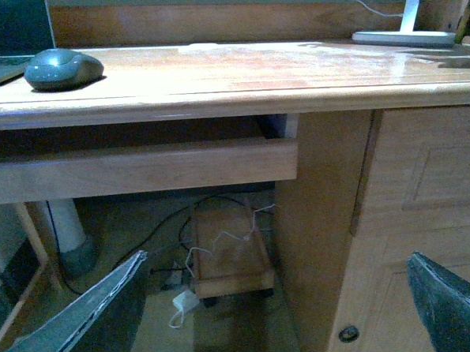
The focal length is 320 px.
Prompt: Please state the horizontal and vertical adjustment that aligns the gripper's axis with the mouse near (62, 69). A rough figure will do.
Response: Left 8 inches, then up 1 inch.

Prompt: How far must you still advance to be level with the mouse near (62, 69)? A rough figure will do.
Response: ~10 inches.

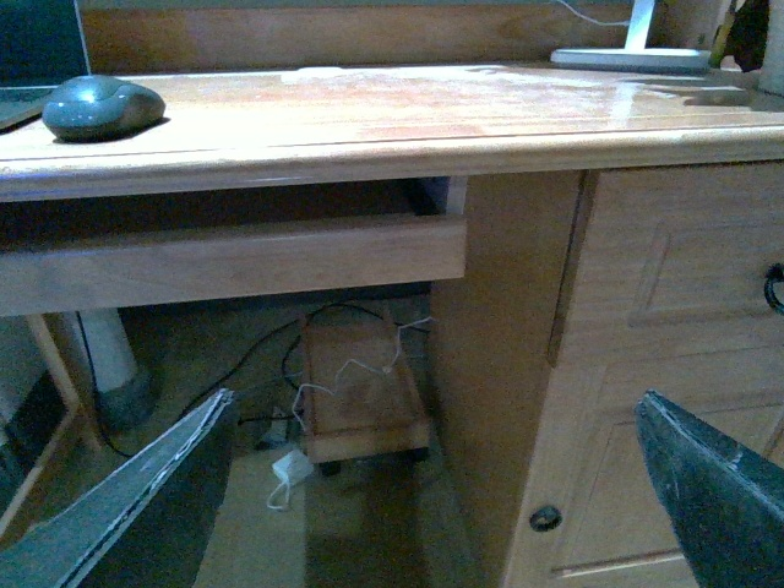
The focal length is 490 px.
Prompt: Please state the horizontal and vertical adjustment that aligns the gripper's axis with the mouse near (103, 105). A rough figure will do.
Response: Left 8 inches, then up 1 inch.

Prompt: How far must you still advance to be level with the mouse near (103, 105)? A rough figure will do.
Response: ~11 inches.

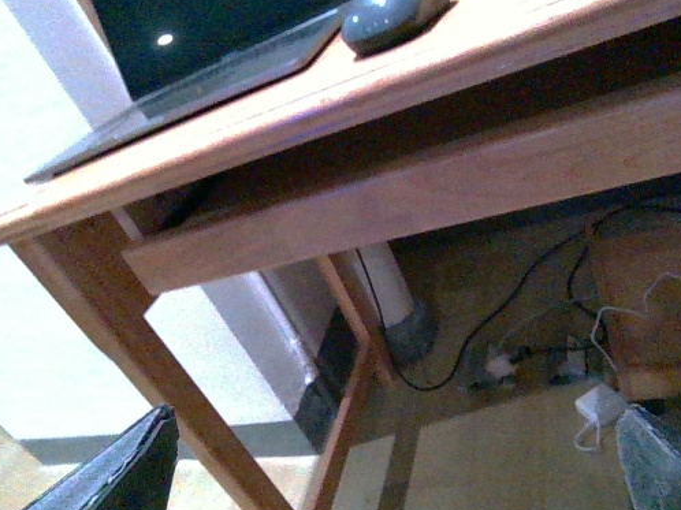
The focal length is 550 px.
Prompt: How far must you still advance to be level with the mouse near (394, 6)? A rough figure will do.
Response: ~11 inches.

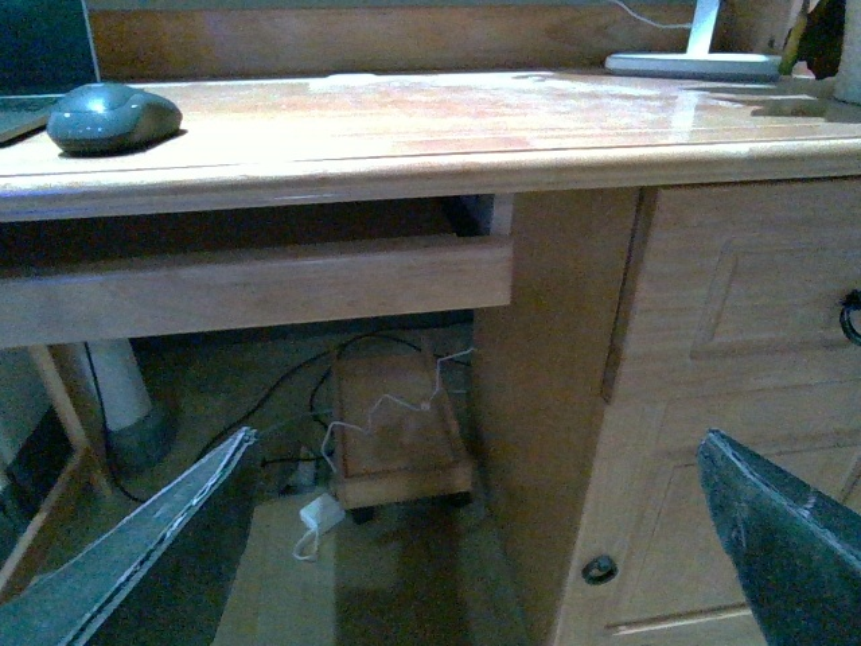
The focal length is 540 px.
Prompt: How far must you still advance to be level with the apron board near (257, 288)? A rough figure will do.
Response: ~9 inches.

